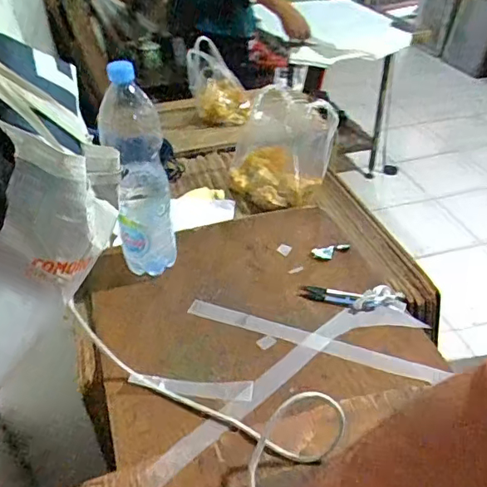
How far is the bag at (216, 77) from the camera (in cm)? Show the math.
Endpoints: (188, 49), (242, 124)
Physical span ≈ 23.7 cm
Span in the image = √((242 − 188)² + (124 − 49)²) = 92 px
Focal length ≈ 520 px
Distance from the camera = focal length × physical span / span in the image = 520 × 23.7 / 92 = 134.0 cm
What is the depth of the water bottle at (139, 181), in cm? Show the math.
Endpoints: (117, 60), (157, 275)
Physical span ≈ 33.0 cm
Span in the image = √((157 − 117)² + (275 − 60)²) = 219 px
Distance from the camera = focal length × physical span / span in the image = 520 × 33.0 / 219 = 78.4 cm
